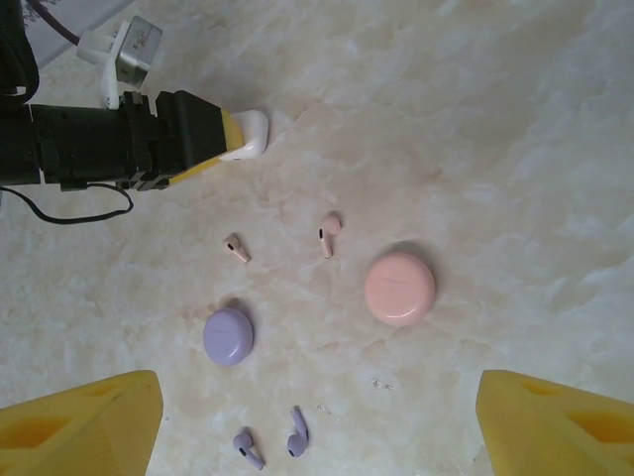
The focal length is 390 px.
**Question:** If the gripper ignored the item closer to the image's top edge, which of the purple earbud near <298, 440> or the pale earbud near <232, 245> would it pick?
**Answer:** The purple earbud.

**Question:** With image rows numbered from the top starting at zero, is the row number of the pink earbud near <331, 225> larger than that of the purple earbud near <298, 440>?
**Answer:** No.

**Question:** Reading across the image the way English is read, which one comes earlier, the pale earbud near <232, 245> or the pink earbud near <331, 225>?
**Answer:** The pale earbud.

**Question:** If the arm was aimed at the pale earbud near <232, 245> but stopped at the pink earbud near <331, 225>, on which side of its target did it miss, right or left?
**Answer:** Right.

